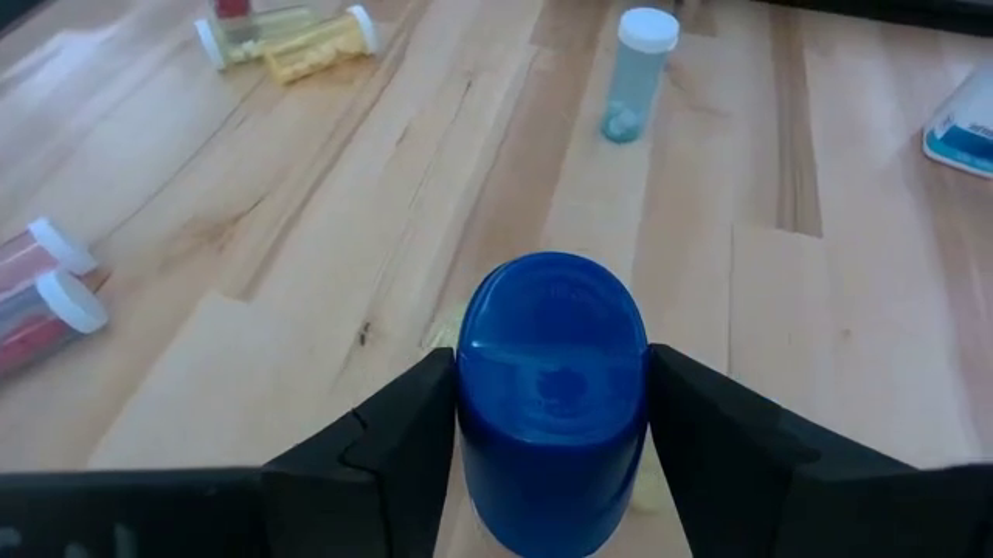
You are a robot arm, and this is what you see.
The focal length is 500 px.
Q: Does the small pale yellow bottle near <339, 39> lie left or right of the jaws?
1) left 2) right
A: 1
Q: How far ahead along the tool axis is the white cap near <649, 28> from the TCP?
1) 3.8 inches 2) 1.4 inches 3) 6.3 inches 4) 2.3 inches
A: 3
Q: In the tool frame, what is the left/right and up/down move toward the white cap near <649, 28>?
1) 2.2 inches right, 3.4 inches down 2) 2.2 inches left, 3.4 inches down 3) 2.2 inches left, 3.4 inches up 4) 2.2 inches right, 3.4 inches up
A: 4
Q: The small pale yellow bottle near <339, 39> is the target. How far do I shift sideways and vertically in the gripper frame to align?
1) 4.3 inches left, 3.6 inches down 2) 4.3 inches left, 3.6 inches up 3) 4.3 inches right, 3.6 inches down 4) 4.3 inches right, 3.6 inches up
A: 2
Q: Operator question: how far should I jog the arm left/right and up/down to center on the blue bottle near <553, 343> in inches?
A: 0.0 inches right, 0.4 inches up
